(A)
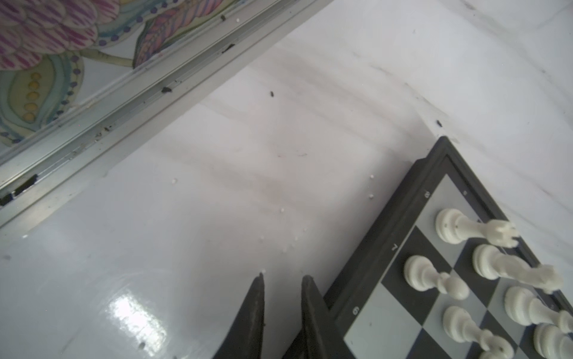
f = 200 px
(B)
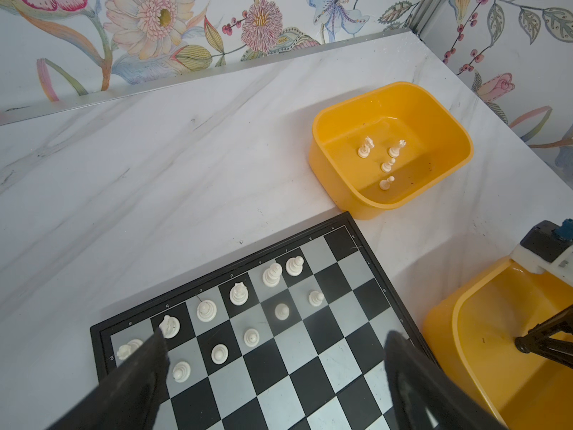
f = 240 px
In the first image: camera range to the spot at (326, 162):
12.1 cm
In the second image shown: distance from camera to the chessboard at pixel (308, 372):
25.3 cm
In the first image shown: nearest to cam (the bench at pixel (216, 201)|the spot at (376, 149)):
the bench at pixel (216, 201)
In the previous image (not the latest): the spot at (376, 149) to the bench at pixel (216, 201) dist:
10.3 cm
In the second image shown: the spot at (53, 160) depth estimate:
30.3 cm
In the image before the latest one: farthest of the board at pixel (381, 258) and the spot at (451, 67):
the spot at (451, 67)
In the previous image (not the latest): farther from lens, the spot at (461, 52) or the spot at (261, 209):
the spot at (461, 52)
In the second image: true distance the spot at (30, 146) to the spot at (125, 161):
12.0 cm
